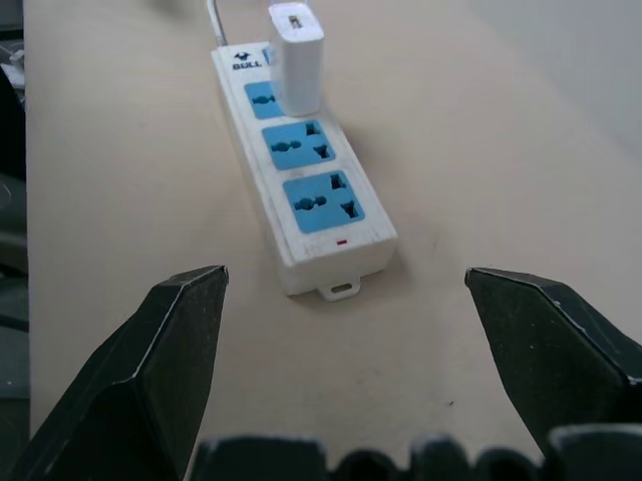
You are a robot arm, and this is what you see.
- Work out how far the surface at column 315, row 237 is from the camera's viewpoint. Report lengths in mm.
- 184 millimeters.
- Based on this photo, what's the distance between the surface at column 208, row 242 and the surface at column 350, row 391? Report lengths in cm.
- 10.5 centimeters.
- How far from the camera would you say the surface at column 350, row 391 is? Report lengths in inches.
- 6.9 inches.
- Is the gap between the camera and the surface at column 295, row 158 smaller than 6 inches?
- No.
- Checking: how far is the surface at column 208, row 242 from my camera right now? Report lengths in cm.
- 21.2 centimeters.
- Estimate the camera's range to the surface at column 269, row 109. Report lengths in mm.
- 229 millimeters.
